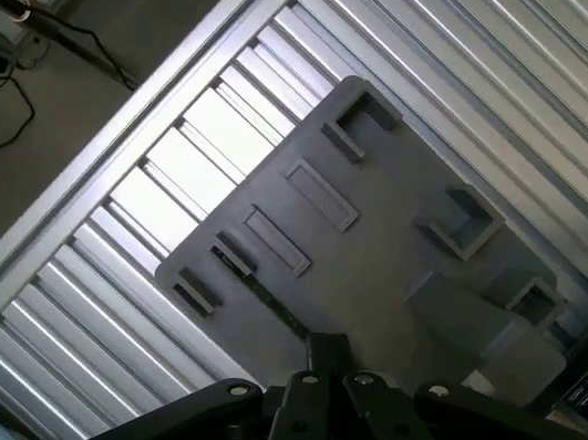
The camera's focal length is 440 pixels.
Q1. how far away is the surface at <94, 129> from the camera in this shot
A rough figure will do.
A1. 116 centimeters

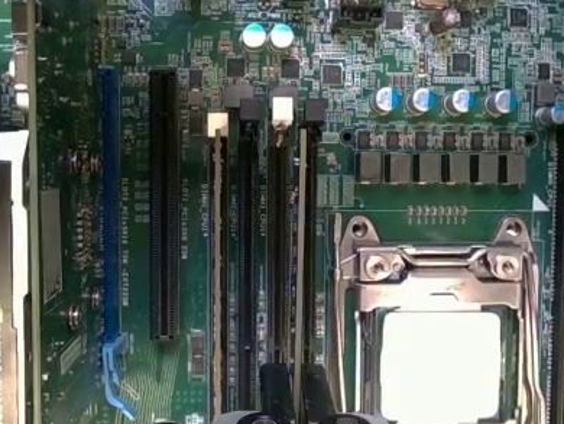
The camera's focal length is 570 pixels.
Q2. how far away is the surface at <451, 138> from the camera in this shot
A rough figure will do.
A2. 20 centimeters

